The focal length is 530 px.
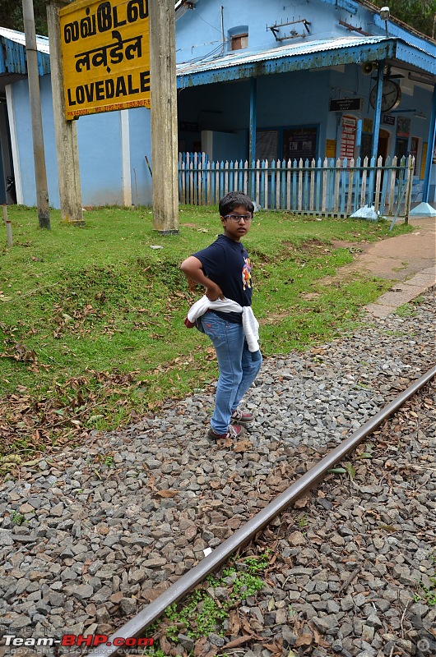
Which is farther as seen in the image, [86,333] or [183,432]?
[86,333]

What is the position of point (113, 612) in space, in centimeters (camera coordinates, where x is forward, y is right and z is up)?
(260, -51, -138)

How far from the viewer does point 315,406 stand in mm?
4805

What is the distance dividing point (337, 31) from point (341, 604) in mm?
18608

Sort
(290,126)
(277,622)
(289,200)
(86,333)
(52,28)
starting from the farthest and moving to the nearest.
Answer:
(290,126) → (289,200) → (52,28) → (86,333) → (277,622)

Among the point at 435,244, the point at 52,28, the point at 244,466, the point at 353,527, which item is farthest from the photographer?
the point at 435,244

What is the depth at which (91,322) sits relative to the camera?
630 centimetres

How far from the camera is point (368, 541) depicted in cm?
312

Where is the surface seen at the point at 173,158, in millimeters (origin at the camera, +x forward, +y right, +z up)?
(8789, -724, 2794)

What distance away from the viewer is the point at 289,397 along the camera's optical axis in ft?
16.3

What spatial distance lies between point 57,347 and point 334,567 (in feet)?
12.3

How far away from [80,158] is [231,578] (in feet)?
42.4

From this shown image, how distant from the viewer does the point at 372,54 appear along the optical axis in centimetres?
1227

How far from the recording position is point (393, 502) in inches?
137

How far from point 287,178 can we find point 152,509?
40.7ft

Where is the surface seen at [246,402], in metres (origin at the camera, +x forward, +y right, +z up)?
(4.82, 0.26, -0.66)

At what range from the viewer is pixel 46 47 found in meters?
13.7

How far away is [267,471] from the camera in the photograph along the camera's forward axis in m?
3.80

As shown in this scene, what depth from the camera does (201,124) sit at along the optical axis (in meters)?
20.1

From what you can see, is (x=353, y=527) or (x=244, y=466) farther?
(x=244, y=466)

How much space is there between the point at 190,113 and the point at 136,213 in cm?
823

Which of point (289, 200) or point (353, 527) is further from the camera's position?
point (289, 200)

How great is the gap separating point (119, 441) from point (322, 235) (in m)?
8.46
